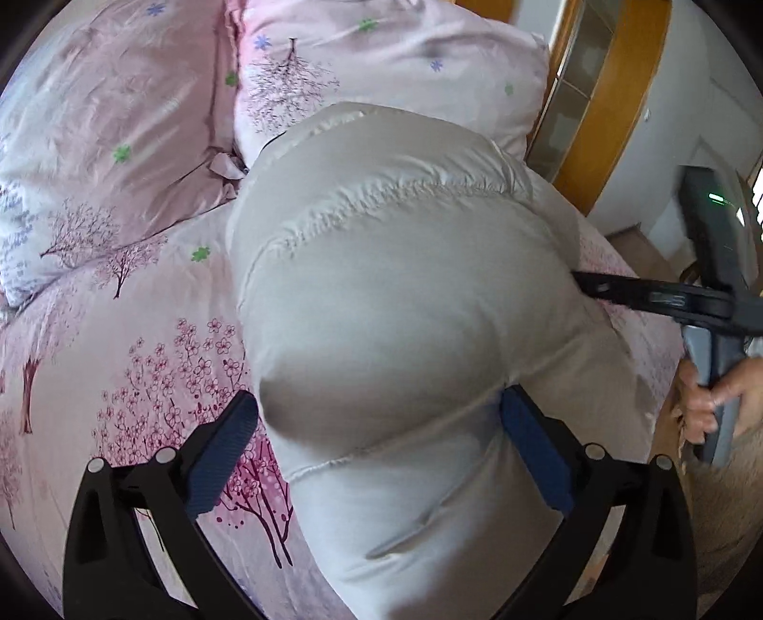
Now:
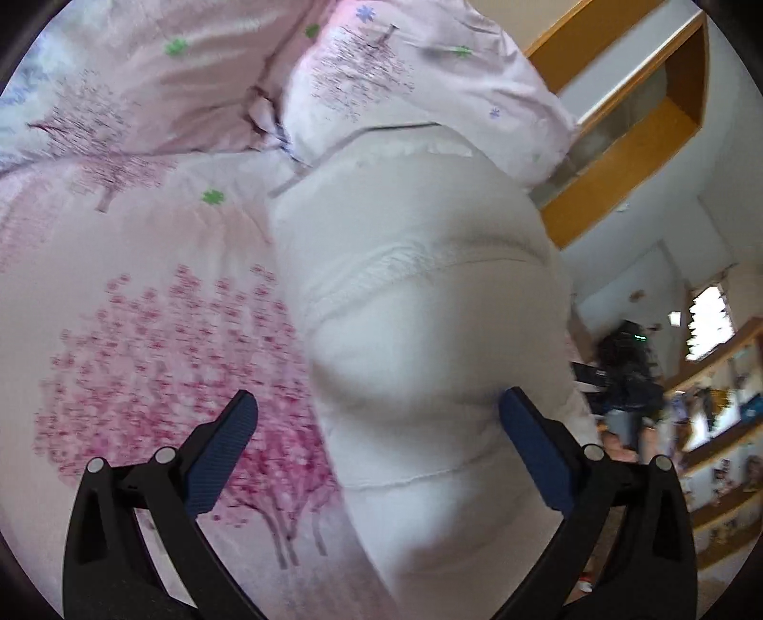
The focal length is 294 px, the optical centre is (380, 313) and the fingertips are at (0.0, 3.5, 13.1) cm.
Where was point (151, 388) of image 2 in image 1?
[165, 420]
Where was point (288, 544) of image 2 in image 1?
[283, 545]
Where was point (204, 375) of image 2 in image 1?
[203, 402]
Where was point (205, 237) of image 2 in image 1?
[196, 290]
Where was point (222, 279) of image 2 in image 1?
[212, 320]
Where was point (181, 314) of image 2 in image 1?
[183, 357]
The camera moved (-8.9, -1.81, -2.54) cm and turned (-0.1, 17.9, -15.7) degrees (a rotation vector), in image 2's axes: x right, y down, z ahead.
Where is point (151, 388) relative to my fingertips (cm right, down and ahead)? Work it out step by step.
Match in image 1: (165, 420)
Lens distortion: too large to triangulate
Depth by eye ≈ 13.5 cm
Right of the camera ≈ -14.1 cm
Down from the camera ≈ 4.6 cm
Offset = (right, down, depth) - fingertips = (-14.1, 4.6, 13.5) - (0.0, 3.5, 13.1) = (-14.1, 1.1, 0.4) cm
Between the fingers? no
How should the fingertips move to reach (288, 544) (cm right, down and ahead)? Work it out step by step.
Match in image 1: (283, 545)
Lens distortion: too large to triangulate
Depth by eye ≈ 13.3 cm
Right of the camera ≈ -5.7 cm
Down from the camera ≈ 14.3 cm
Offset = (right, down, depth) - fingertips = (-5.7, 14.3, 13.3) - (0.0, 3.5, 13.1) = (-5.7, 10.8, 0.2) cm
Between the fingers? no
